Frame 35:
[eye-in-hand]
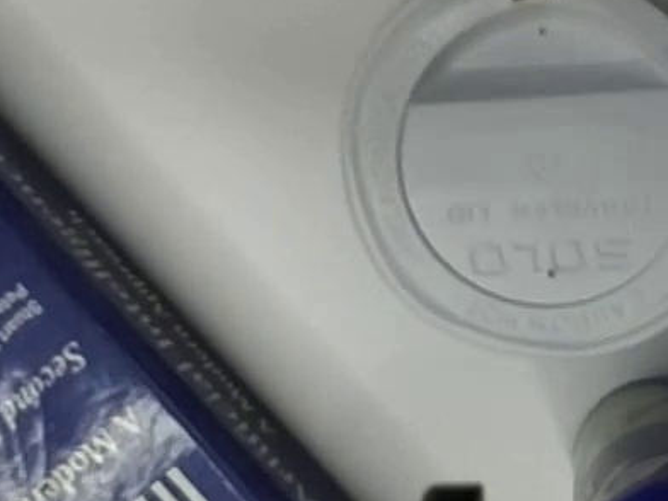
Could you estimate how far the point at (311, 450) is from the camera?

39.5 centimetres, roughly.

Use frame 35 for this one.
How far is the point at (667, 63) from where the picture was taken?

Around 24.8 centimetres.

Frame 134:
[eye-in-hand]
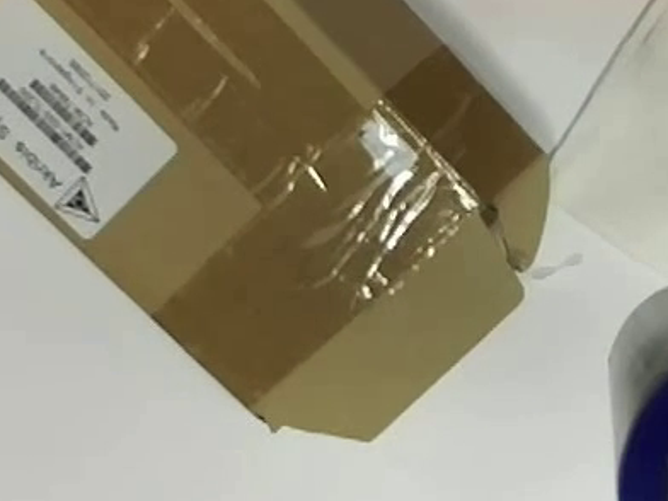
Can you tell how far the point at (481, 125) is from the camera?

Its depth is about 46.2 centimetres.

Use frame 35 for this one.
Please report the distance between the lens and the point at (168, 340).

That's 37.2 centimetres.

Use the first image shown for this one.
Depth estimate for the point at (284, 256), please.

Its depth is about 39.4 centimetres.

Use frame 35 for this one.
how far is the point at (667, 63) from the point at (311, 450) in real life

Best guess: 19.2 centimetres.

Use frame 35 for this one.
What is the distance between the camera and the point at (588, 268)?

It's 25.3 centimetres away.

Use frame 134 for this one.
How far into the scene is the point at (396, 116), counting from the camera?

About 44.9 centimetres from the camera.

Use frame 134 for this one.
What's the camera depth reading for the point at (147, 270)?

47.9 centimetres, roughly.

